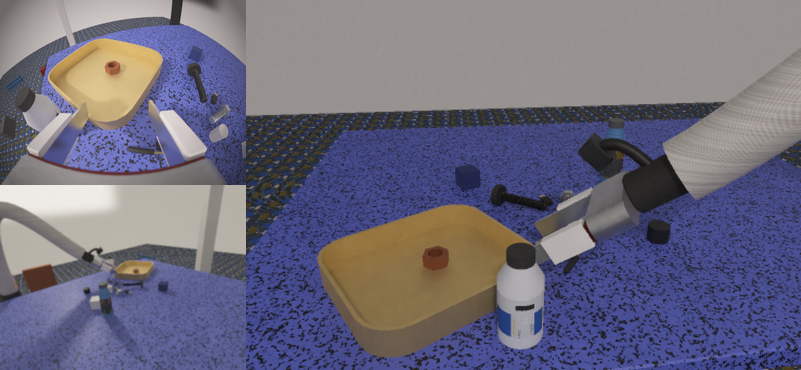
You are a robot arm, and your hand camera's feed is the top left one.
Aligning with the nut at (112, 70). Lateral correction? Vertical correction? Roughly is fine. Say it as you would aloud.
Sixteen millimetres left, forty-four millimetres up.

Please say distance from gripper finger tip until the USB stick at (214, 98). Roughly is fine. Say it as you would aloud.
Two hundred sixteen millimetres.

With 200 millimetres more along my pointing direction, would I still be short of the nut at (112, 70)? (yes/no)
No.

